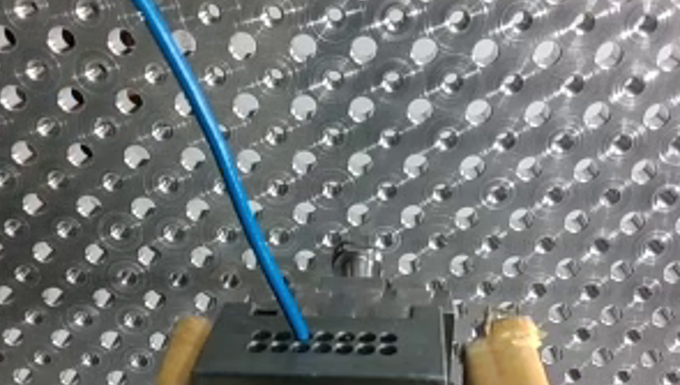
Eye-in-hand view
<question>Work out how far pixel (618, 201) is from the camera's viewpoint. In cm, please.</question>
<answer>25.1</answer>
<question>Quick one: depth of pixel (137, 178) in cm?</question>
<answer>25.4</answer>
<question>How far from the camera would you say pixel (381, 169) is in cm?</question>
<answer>24.9</answer>
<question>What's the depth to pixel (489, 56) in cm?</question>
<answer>23.3</answer>
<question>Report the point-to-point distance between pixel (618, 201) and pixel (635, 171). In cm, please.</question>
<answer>1.2</answer>
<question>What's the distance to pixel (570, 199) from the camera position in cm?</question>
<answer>25.2</answer>
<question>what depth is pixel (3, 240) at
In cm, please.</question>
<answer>26.6</answer>
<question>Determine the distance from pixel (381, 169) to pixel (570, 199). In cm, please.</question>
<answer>7.0</answer>
